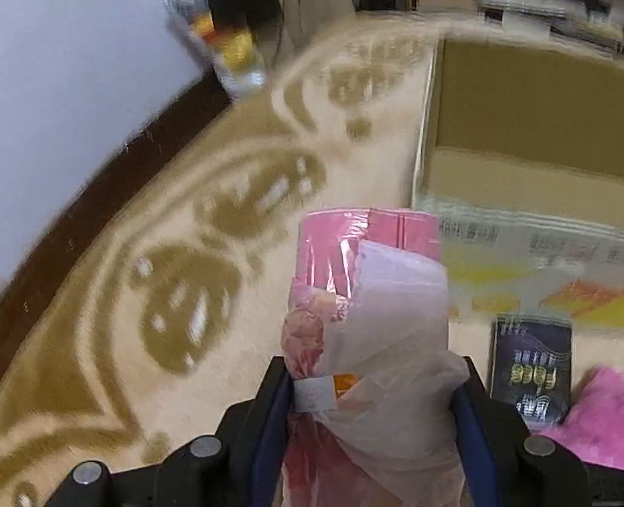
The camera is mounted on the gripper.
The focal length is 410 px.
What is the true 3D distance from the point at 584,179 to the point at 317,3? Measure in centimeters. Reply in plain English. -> They're about 101.6 centimeters apart.
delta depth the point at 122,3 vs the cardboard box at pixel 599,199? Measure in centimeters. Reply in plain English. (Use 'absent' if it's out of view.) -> Roughly 61.7 centimeters farther from the camera.
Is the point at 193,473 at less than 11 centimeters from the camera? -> Yes
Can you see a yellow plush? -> No
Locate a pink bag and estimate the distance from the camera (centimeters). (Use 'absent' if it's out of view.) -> 371,427, 9.5 centimeters
